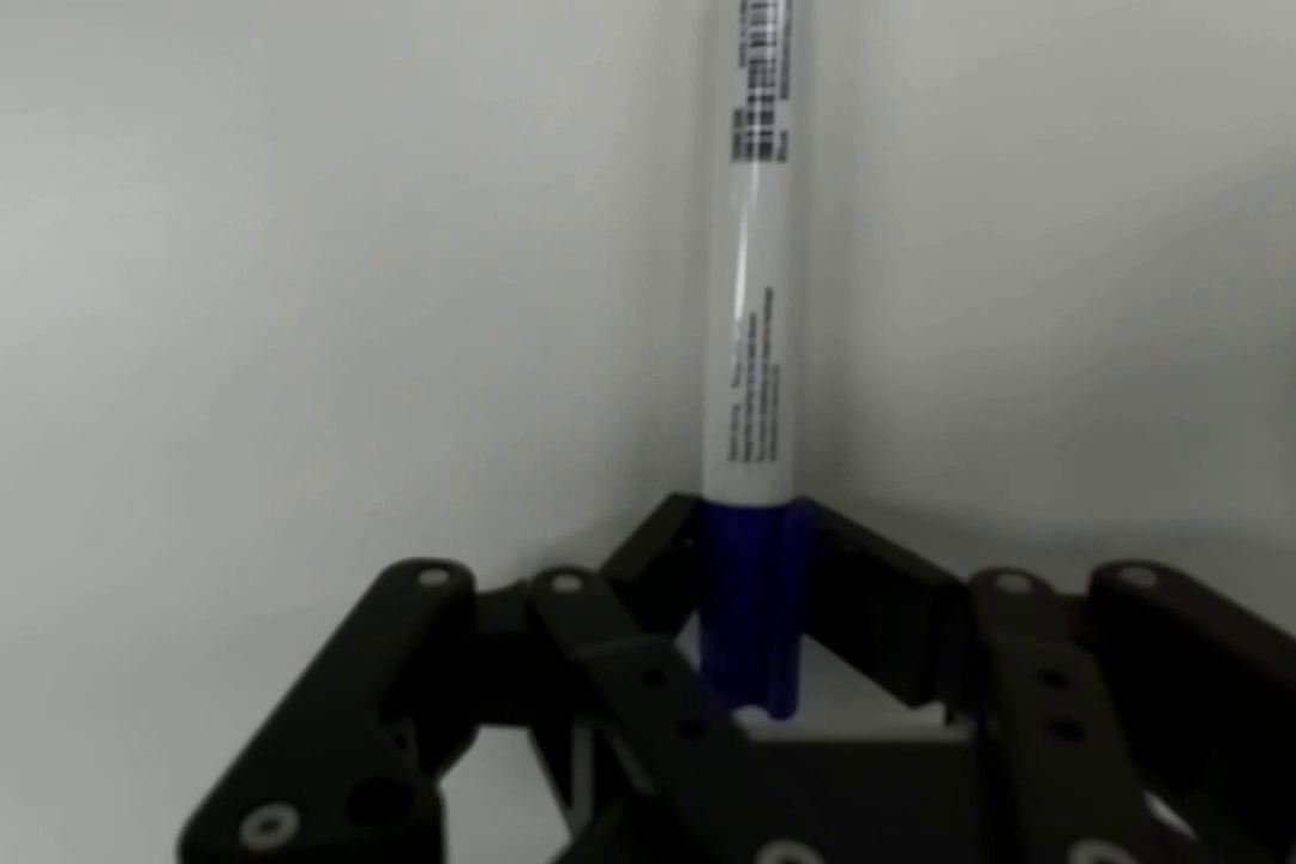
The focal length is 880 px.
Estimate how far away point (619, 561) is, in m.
0.139
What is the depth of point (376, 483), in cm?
18.2
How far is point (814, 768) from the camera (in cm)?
8.5
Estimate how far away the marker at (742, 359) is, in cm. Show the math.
Real size ≈ 1.5 cm
Edge pixels: (707, 359), (798, 359)
Size in pixels = 798 - 707 = 91 px
Distance = focal length × real size / size in pixels = 880 × 1.5 / 91 = 14.5 cm
